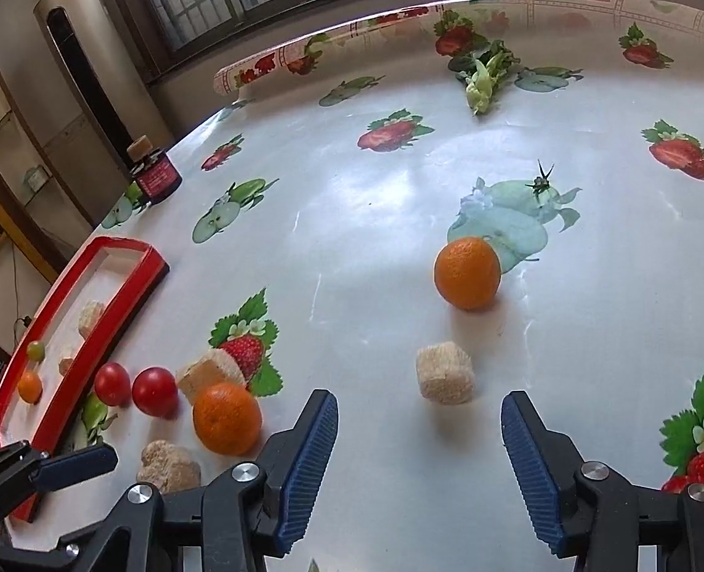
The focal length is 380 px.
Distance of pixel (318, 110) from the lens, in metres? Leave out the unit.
0.468

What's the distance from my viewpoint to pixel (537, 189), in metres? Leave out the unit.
0.228

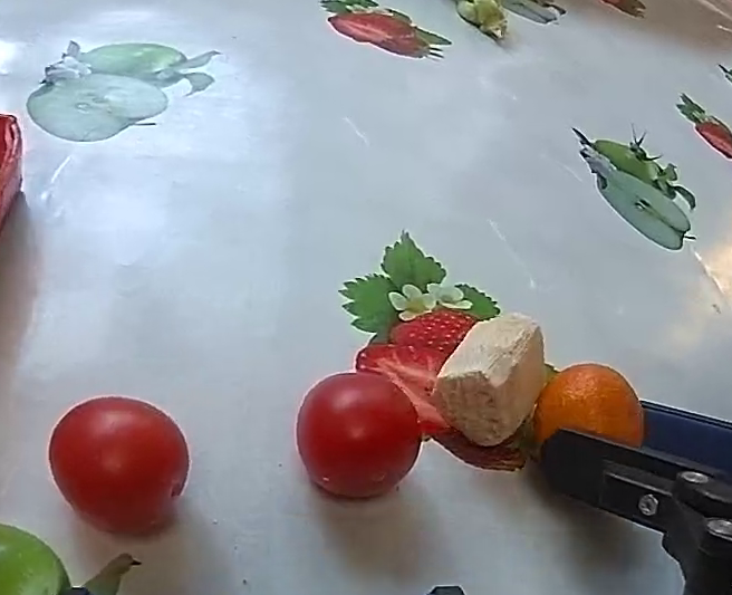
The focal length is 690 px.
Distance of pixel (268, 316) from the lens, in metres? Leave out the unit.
0.215

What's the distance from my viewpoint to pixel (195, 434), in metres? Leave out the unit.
0.178

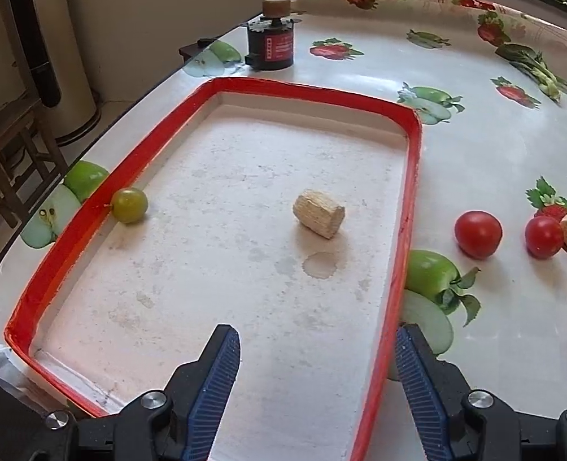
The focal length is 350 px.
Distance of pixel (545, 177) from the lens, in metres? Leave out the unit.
0.271

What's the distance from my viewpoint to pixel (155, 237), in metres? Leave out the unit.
0.231

